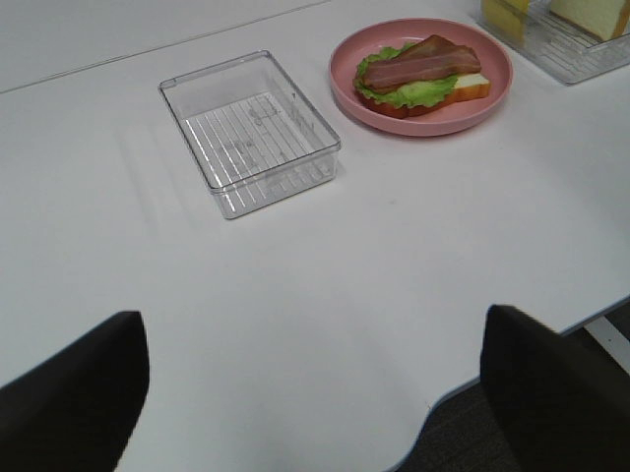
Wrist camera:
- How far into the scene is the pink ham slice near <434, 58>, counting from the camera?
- 55.9 cm, roughly.
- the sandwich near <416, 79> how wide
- About 14.3 cm.
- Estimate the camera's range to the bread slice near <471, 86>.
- Approximately 54.6 cm.
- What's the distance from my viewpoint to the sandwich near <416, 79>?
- I'd say 54.6 cm.
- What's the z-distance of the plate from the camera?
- The camera is 54.2 cm from the plate.
